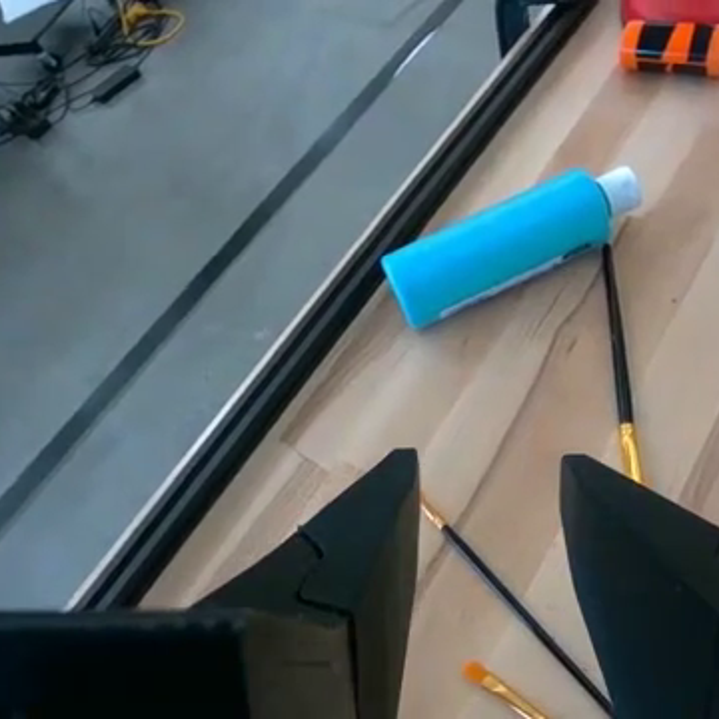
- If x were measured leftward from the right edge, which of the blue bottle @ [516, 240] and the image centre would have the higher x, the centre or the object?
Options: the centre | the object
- the centre
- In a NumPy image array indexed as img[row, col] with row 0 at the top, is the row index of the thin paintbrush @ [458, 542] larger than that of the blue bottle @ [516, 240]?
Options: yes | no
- yes
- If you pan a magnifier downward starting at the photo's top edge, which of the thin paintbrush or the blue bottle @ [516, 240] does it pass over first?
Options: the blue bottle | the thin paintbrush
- the blue bottle
